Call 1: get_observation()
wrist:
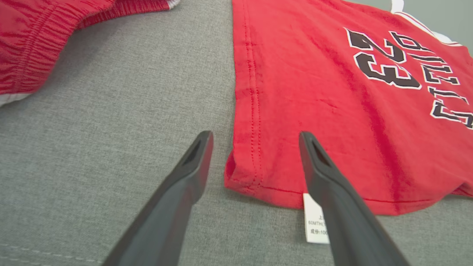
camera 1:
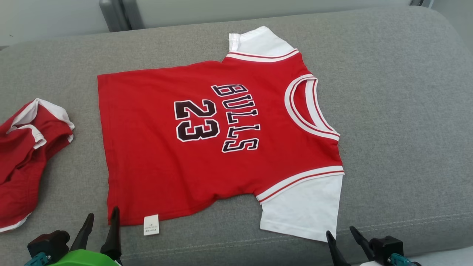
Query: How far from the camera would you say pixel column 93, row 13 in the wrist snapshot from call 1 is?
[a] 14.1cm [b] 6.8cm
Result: [a] 14.1cm
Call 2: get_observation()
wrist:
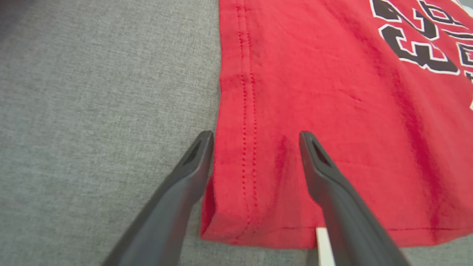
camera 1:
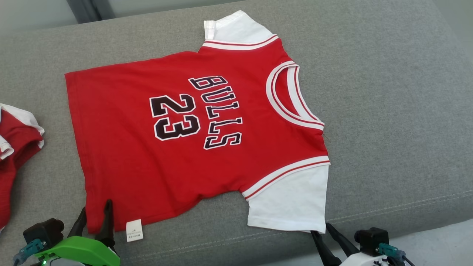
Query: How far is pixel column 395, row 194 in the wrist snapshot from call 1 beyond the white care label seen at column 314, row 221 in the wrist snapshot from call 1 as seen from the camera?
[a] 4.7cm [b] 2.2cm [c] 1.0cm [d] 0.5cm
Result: [b] 2.2cm
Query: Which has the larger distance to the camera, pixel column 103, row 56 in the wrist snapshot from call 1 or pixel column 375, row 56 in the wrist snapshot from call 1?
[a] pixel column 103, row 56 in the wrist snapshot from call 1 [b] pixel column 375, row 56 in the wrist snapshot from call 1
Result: [b] pixel column 375, row 56 in the wrist snapshot from call 1
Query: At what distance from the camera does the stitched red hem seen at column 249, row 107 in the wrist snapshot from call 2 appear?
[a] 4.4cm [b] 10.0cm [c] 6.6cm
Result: [b] 10.0cm
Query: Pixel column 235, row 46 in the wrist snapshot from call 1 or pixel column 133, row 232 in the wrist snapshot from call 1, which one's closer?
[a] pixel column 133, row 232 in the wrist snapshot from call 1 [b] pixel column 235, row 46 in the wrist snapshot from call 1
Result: [a] pixel column 133, row 232 in the wrist snapshot from call 1
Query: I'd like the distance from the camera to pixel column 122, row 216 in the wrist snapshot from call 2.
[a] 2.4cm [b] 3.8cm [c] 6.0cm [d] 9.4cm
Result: [d] 9.4cm
